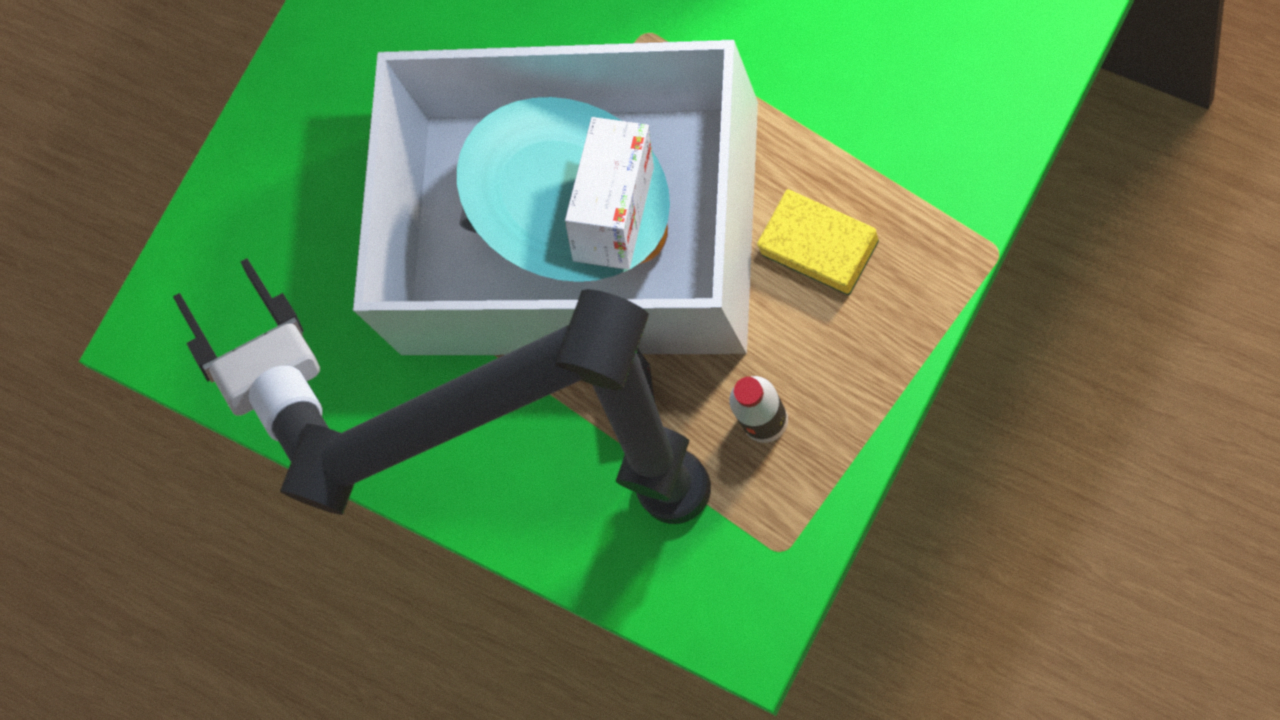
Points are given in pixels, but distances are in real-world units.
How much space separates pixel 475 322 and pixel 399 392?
17.9cm

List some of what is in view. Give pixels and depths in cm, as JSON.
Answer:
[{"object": "sponge", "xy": [818, 242], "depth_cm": 244.1}, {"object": "plate", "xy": [537, 186], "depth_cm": 242.9}]

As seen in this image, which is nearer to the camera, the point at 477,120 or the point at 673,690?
the point at 477,120

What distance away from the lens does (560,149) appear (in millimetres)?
2461

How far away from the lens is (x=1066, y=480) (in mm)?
3275

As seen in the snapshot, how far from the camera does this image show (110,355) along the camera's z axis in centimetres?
262.1

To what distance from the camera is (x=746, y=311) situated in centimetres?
246.0

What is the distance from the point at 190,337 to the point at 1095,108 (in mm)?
1522

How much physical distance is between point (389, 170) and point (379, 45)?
0.25m

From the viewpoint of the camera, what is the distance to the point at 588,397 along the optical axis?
248.4cm

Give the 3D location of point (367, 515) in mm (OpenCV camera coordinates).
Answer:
(-427, 243, 3482)

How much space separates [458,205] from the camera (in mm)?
2580

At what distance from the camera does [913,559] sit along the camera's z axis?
3.29m

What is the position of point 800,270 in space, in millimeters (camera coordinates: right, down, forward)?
(178, -99, 2460)

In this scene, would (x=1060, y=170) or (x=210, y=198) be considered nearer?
(x=210, y=198)

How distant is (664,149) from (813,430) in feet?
1.24

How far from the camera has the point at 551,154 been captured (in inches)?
96.63

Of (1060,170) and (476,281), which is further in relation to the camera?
(1060,170)
